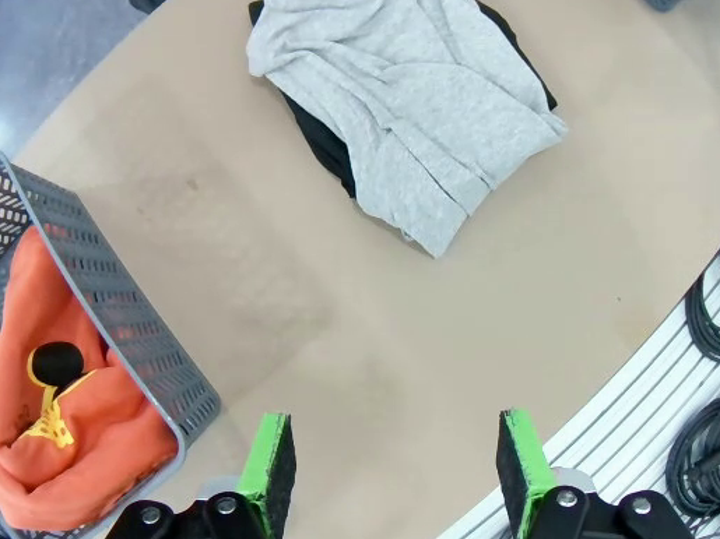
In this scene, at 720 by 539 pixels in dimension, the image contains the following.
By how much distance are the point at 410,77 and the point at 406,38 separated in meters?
0.038

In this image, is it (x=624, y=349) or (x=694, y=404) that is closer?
(x=624, y=349)

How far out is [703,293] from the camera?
0.572m

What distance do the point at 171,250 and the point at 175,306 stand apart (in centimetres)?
5.3

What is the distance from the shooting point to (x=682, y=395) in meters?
0.579

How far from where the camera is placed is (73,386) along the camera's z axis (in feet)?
1.147

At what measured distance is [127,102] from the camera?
1.517ft

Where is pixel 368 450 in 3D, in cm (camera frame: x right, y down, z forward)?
(0.7, 16.7, 44.6)

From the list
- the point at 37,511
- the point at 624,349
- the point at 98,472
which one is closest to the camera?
the point at 37,511

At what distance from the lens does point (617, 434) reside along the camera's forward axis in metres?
0.580

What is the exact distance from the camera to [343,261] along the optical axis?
1.479 feet

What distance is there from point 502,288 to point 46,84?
5.318 feet

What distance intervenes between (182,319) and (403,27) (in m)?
0.331

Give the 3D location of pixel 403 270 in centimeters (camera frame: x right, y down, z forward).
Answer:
(3.8, 0.1, 44.9)

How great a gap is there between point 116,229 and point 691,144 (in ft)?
1.962

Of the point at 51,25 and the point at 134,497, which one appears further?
the point at 51,25

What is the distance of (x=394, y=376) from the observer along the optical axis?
44.7 centimetres

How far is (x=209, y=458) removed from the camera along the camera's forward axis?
0.451m

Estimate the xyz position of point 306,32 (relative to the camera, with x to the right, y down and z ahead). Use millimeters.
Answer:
(-47, -203, 400)

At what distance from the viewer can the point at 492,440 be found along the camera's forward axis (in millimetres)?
443

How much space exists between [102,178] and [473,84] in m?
0.367

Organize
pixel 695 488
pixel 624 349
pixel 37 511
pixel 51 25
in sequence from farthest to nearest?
pixel 51 25 → pixel 695 488 → pixel 624 349 → pixel 37 511
